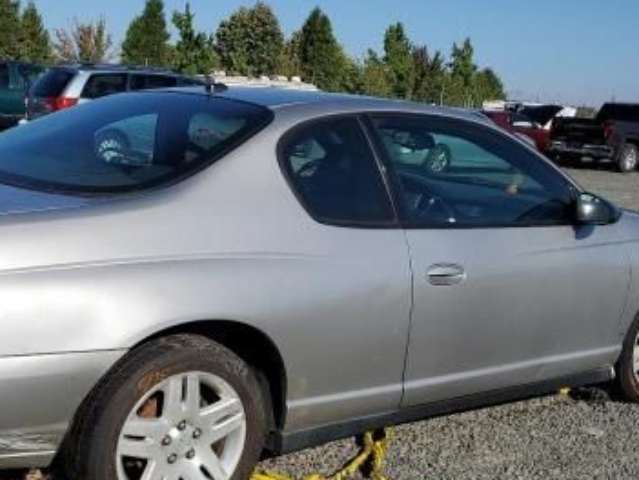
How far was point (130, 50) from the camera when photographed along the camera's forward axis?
44891 mm

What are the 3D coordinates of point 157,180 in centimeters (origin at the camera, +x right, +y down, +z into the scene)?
(-56, -20, 344)

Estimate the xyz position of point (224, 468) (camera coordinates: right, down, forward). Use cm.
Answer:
(-33, 80, 344)

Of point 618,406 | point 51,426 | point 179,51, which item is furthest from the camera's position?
point 179,51

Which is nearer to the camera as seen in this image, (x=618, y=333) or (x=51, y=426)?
(x=51, y=426)

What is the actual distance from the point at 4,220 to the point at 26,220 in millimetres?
66

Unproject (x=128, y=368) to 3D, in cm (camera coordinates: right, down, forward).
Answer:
(-61, 41, 312)

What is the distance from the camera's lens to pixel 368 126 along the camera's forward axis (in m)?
4.02

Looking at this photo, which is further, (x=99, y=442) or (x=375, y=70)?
(x=375, y=70)

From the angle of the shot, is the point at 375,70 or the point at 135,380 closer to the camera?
the point at 135,380

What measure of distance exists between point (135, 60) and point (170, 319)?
4296 cm

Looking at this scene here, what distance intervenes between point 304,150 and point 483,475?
5.10 feet

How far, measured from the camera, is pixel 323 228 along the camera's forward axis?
3653 millimetres

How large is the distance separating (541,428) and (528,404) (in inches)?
14.5

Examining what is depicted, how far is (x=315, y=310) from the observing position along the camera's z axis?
11.6ft

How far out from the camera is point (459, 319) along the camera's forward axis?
4.02 m

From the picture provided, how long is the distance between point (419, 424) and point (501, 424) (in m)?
0.42

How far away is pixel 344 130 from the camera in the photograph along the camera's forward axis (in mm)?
3940

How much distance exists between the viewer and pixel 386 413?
12.9ft

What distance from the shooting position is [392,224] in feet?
12.7

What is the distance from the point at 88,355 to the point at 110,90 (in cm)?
1511

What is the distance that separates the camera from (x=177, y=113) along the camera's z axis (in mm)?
3961

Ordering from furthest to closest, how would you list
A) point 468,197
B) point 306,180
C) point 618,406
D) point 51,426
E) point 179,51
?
point 179,51
point 618,406
point 468,197
point 306,180
point 51,426
